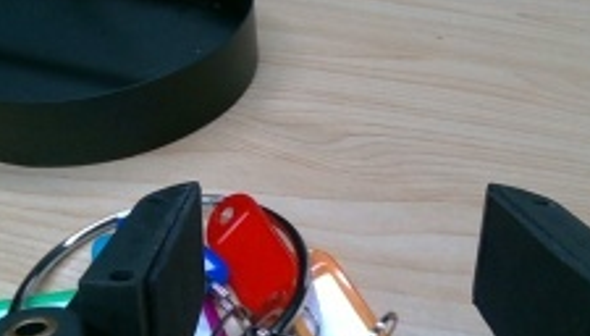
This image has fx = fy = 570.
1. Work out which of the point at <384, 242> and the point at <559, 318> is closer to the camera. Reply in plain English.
In this photo, of the point at <384, 242> and the point at <559, 318>, the one closer to the camera is the point at <559, 318>.
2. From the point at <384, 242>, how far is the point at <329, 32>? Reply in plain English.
The point at <384, 242> and the point at <329, 32> sit about 147 mm from each other.
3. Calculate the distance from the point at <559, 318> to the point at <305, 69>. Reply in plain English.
Going straight from the point at <559, 318> to the point at <305, 69> covers 210 mm.
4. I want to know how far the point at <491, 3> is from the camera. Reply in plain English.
In this image, the depth of the point at <491, 3> is roughly 322 mm.
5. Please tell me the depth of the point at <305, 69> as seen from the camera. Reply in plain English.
Seen from the camera, the point at <305, 69> lies at a depth of 272 mm.
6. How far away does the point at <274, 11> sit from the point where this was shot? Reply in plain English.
From where the picture was taken, the point at <274, 11> is about 319 mm away.
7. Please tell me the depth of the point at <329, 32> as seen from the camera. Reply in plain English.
The camera depth at the point at <329, 32> is 300 mm.
